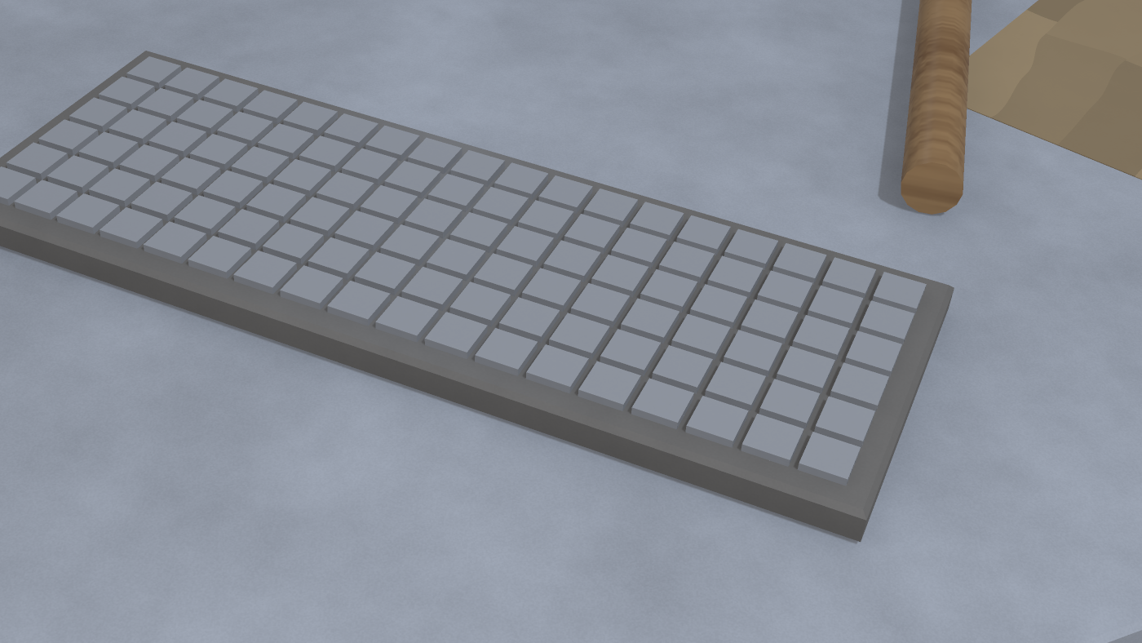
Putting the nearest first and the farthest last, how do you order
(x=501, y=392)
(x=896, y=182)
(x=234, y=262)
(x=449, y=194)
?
1. (x=501, y=392)
2. (x=234, y=262)
3. (x=449, y=194)
4. (x=896, y=182)

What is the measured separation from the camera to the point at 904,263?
58.9 centimetres

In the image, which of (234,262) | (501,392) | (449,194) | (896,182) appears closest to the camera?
(501,392)

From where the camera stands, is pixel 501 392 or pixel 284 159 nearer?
pixel 501 392

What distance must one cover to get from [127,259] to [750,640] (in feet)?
0.855

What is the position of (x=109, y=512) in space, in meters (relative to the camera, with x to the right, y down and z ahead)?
(-0.143, 0.059, 0.465)

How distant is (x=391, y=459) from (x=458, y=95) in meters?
0.228

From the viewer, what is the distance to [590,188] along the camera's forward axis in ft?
1.922

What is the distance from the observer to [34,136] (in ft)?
1.955

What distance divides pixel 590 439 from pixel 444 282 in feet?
0.278

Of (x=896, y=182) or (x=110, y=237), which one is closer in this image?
(x=110, y=237)

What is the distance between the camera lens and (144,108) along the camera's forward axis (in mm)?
611

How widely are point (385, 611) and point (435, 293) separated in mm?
130

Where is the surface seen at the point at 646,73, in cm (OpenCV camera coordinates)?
(3.5, -11.4, 68.9)

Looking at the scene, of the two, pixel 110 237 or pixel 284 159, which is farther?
pixel 284 159

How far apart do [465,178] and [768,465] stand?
18.4 cm

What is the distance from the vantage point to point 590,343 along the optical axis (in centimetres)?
51.4

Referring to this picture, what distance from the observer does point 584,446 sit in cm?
49.7

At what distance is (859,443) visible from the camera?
486mm

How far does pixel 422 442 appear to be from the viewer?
1.630ft

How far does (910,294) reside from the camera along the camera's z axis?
0.546 m

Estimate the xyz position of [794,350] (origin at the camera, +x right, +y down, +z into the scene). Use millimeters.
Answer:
(77, 10, 518)

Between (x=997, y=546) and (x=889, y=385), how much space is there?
0.066 meters
